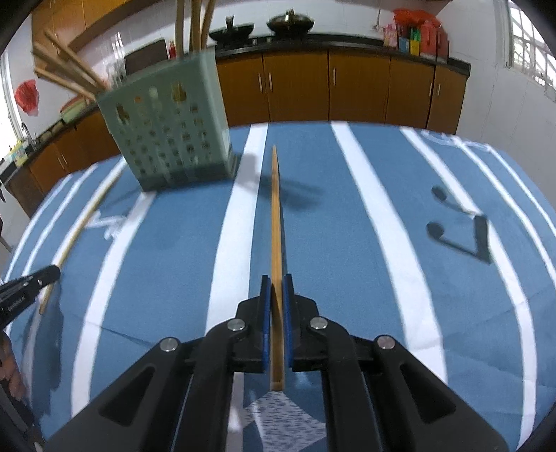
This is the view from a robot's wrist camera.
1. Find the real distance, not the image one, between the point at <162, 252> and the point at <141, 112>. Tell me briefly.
Straight line: 5.6 in.
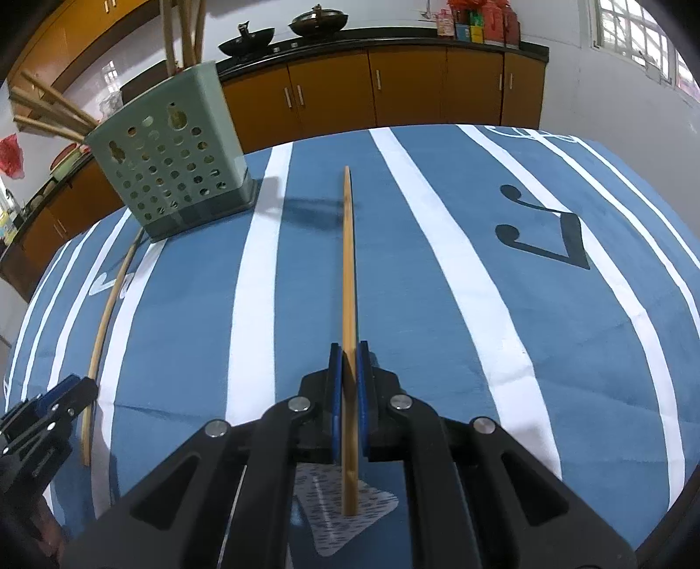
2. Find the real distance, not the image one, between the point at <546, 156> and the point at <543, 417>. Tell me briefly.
Straight line: 13.0 in.
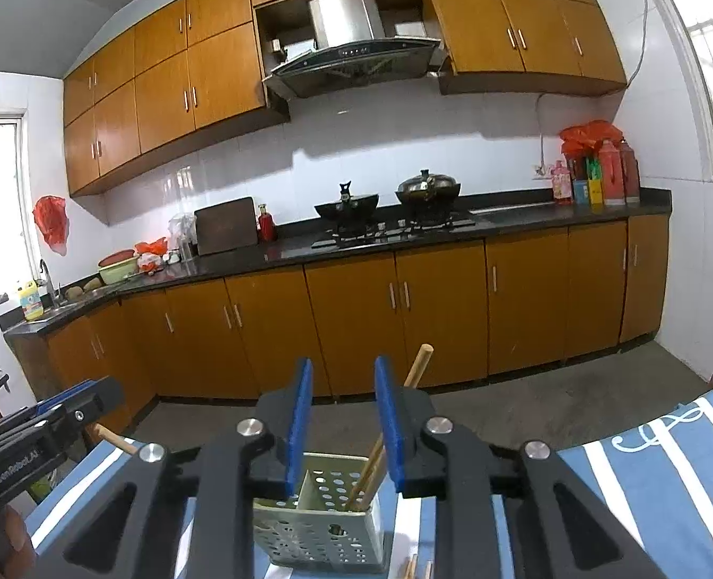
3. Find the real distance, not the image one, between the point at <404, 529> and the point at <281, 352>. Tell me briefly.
Straight line: 49.5 in.
